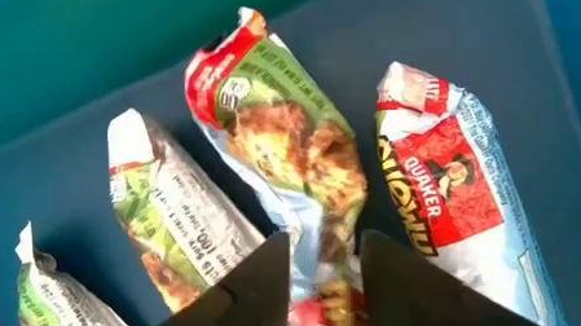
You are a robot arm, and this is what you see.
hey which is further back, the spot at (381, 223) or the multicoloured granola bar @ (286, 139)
spot at (381, 223)
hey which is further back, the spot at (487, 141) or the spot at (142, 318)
spot at (142, 318)
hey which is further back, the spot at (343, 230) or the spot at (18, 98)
spot at (18, 98)
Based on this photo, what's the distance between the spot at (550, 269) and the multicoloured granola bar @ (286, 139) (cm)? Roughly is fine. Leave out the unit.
9
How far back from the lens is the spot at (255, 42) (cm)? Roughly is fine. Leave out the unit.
12
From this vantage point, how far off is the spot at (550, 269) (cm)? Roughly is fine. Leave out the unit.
13
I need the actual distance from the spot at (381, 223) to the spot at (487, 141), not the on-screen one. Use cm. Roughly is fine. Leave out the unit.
4
